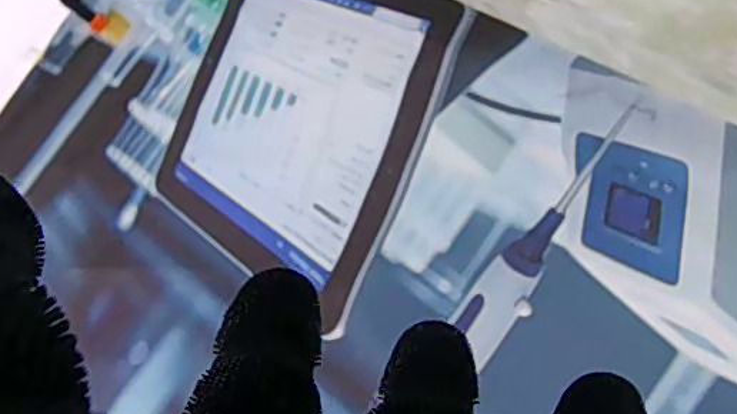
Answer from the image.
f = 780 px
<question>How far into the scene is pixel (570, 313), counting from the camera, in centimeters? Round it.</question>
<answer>67 cm</answer>
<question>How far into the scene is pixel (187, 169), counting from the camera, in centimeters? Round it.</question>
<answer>99 cm</answer>
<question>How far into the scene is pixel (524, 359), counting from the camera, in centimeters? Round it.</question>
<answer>68 cm</answer>
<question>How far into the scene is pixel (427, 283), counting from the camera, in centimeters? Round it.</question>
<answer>75 cm</answer>
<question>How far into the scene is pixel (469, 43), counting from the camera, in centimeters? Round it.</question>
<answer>82 cm</answer>
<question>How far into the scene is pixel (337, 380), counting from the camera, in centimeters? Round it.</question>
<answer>77 cm</answer>
